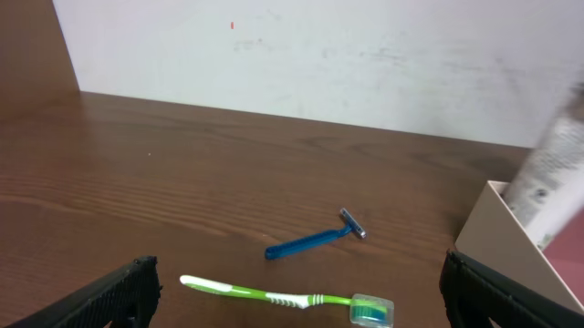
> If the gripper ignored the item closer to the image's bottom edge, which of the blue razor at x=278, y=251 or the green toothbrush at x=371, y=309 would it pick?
the blue razor
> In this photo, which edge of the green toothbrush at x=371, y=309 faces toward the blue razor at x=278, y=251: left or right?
left
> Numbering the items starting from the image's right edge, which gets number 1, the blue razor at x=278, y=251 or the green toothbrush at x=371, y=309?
the green toothbrush
